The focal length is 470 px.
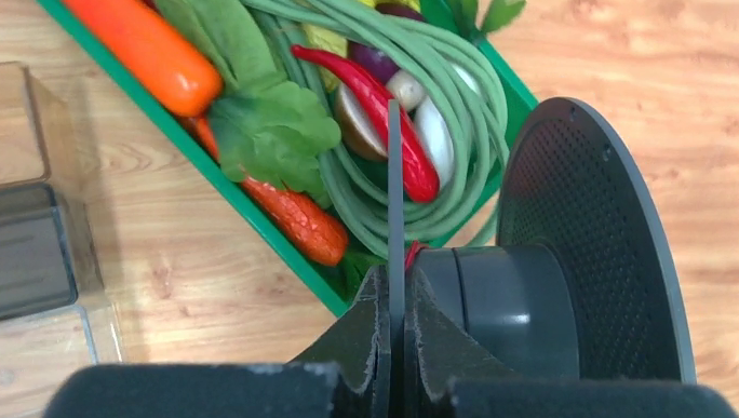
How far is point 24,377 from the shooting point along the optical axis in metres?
0.35

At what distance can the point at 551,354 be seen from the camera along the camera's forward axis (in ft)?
0.50

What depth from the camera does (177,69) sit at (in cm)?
32.6

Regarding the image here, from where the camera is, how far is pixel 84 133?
381 millimetres

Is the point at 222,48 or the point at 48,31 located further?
the point at 48,31

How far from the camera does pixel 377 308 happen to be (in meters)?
0.10

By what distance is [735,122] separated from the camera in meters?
0.52

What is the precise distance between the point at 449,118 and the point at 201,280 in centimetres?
23.5

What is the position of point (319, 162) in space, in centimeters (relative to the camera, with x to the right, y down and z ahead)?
(-3.8, -3.5, 36.4)

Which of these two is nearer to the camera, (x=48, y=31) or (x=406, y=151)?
(x=406, y=151)

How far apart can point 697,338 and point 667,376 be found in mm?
480

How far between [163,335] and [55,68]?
0.738ft

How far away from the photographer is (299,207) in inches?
13.95

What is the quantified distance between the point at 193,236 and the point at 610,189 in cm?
33.3

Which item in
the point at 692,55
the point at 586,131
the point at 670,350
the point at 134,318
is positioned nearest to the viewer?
the point at 670,350

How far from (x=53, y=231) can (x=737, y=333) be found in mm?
649

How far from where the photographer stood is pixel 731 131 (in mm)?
513

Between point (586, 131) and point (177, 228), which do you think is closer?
point (586, 131)

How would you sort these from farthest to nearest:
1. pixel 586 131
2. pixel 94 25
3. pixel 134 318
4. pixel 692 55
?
pixel 692 55 > pixel 134 318 > pixel 94 25 > pixel 586 131

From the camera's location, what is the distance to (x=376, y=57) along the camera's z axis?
369 mm

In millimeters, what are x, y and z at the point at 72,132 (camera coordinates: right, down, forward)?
(-230, -59, 379)

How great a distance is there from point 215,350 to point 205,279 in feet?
0.19

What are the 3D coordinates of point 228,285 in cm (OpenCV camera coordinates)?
(-11.5, 6.3, 39.0)
